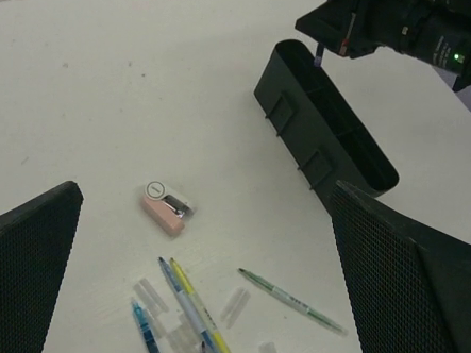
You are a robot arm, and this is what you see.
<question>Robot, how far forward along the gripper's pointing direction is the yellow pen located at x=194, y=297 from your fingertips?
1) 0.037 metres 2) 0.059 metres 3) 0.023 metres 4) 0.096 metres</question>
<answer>4</answer>
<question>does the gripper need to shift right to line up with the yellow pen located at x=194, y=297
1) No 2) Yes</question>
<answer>1</answer>
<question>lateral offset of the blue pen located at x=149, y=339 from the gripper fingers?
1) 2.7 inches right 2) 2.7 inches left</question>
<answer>2</answer>
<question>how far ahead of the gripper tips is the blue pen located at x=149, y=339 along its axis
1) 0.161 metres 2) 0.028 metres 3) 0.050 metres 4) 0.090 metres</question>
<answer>3</answer>
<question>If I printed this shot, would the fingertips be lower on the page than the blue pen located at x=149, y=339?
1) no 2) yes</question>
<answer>1</answer>
